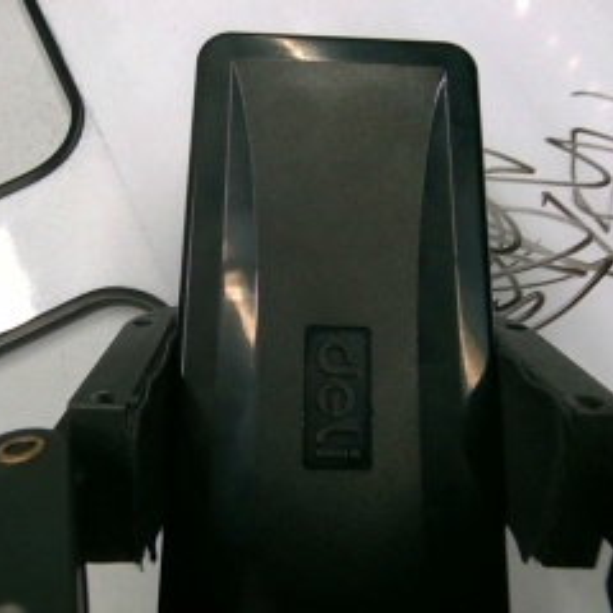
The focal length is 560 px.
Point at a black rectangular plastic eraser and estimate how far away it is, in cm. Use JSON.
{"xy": [335, 512], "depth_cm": 6.8}
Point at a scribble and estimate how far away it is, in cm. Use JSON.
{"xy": [570, 231], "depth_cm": 13.8}
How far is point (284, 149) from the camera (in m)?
0.079
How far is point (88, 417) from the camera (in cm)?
6.1
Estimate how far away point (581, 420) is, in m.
0.060
